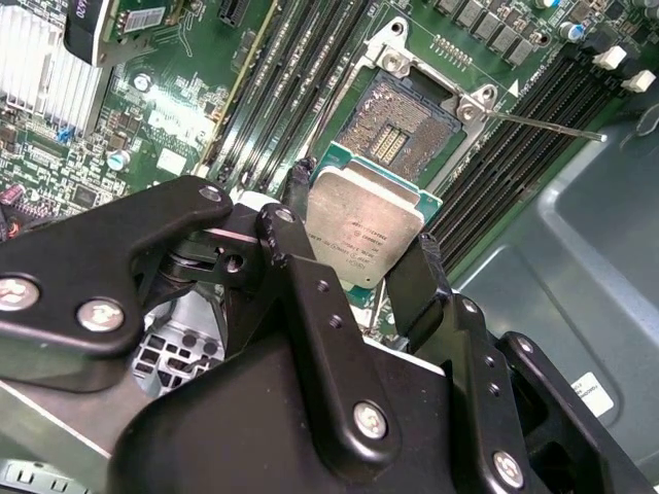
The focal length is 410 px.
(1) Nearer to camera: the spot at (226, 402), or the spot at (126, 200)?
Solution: spot at (226, 402)
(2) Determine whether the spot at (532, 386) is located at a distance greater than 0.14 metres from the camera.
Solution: Nope
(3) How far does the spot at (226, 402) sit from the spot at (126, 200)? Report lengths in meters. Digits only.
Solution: 0.051
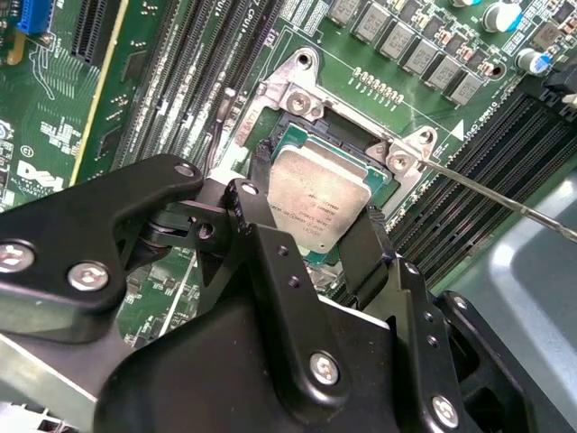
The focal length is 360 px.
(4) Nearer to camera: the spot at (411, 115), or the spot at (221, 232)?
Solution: spot at (221, 232)
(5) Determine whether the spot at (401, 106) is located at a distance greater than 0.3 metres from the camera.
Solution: Nope
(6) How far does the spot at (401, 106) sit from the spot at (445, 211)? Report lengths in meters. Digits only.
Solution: 0.052
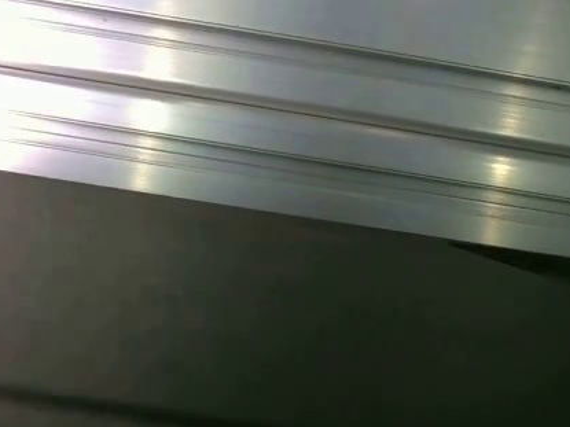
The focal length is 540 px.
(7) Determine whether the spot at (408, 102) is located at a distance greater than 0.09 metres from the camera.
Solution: Yep
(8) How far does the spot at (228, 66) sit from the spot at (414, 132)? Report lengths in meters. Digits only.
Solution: 0.077
